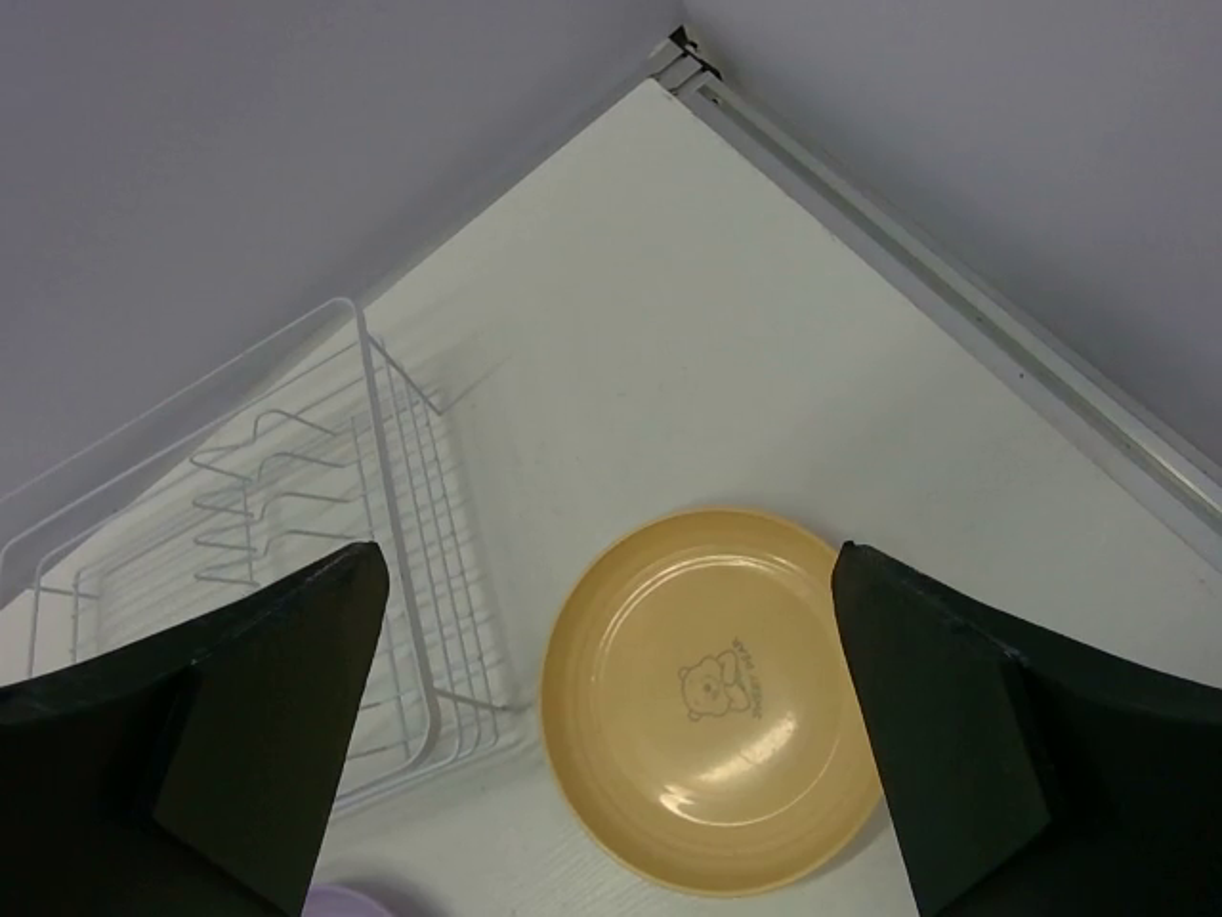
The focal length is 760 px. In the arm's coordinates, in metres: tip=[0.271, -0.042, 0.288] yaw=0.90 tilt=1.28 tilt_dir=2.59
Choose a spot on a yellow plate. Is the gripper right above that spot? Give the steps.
Yellow plate: at (707, 740)
Where the gripper would land: (817, 696)
Error right in the picture ≈ -0.060 m
Error up in the picture ≈ -0.021 m
Picture right, in the arm's axes = (cos(yaw), sin(yaw)) = (cos(0.90), sin(0.90)) = (0.622, 0.783)
Picture up, in the arm's axes = (-sin(yaw), cos(yaw)) = (-0.783, 0.622)
Move = error right × picture right + error up × picture up = -0.060 × (0.622, 0.783) + (-0.021) × (-0.783, 0.622) = (-0.021, -0.060) m
Target = tip + move = (0.271, -0.042) + (-0.021, -0.060) = (0.250, -0.102) m
Distance to move = √((-0.021)² + (-0.060)²) = 0.064 m
Lined up (within 0.02 m)? 0.064 ≥ 0.02, so no
